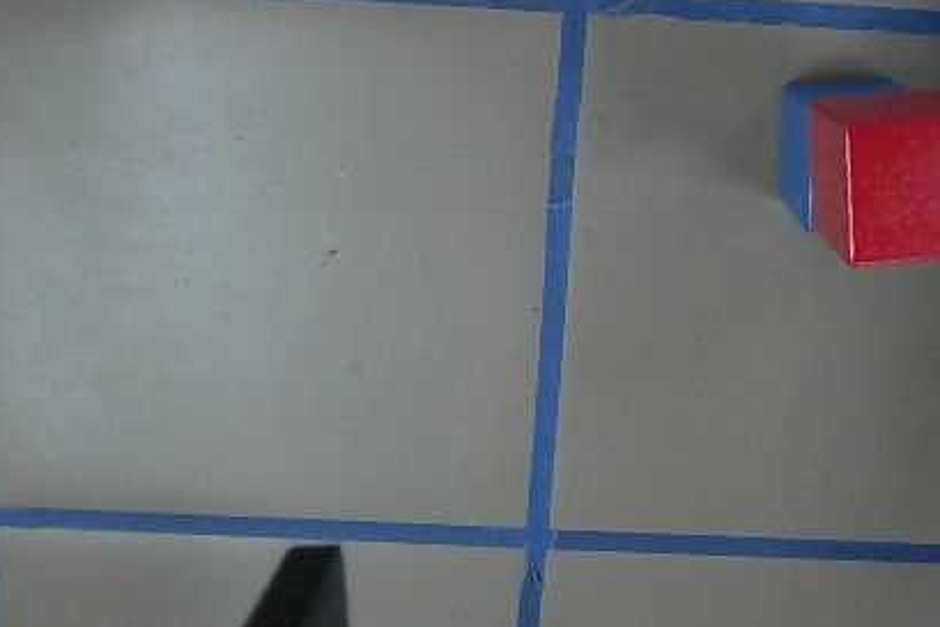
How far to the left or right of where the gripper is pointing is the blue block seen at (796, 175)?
right: 7.0 centimetres

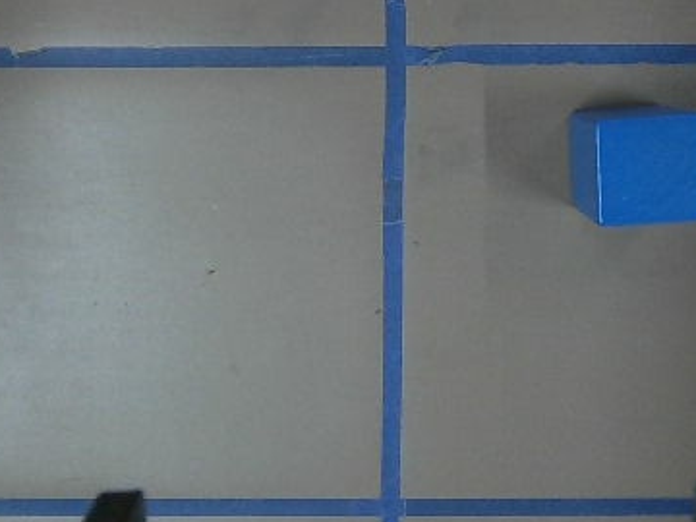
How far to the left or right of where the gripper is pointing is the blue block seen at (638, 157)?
right: 11.8 centimetres

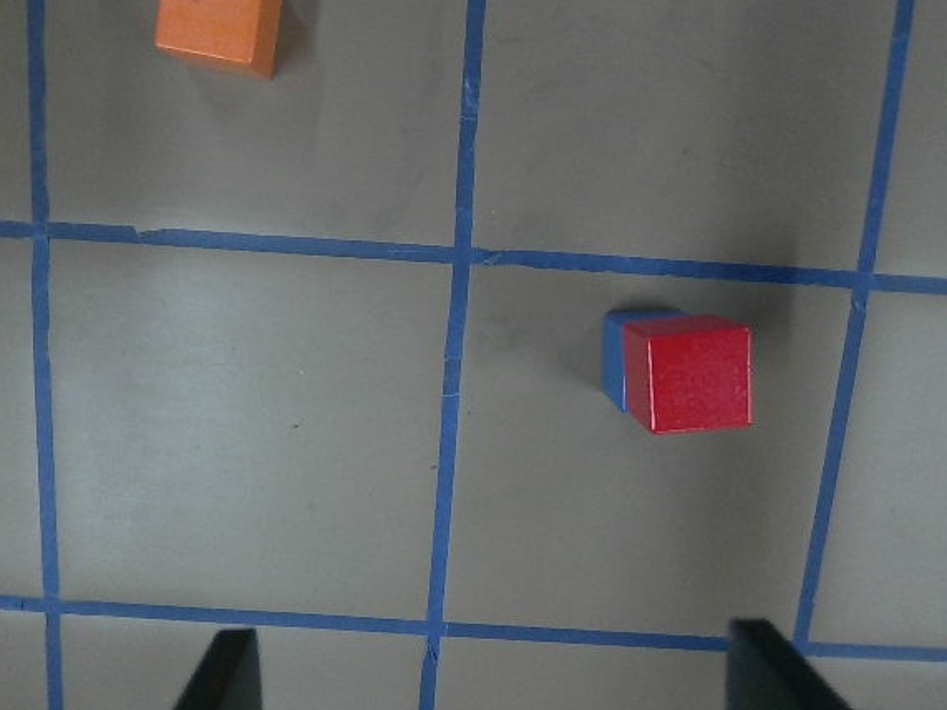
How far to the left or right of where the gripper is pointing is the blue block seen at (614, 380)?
right: 9.0 centimetres

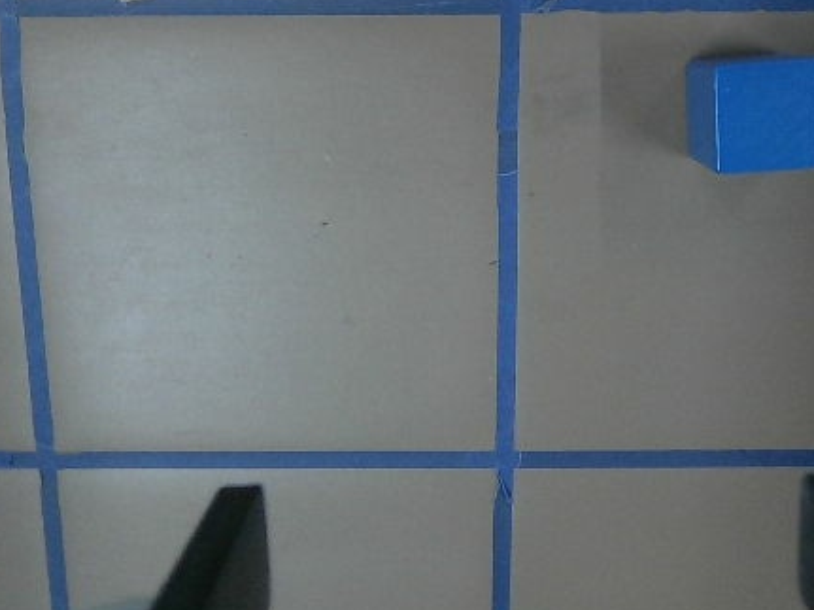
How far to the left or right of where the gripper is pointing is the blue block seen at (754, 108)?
right: 11.6 centimetres

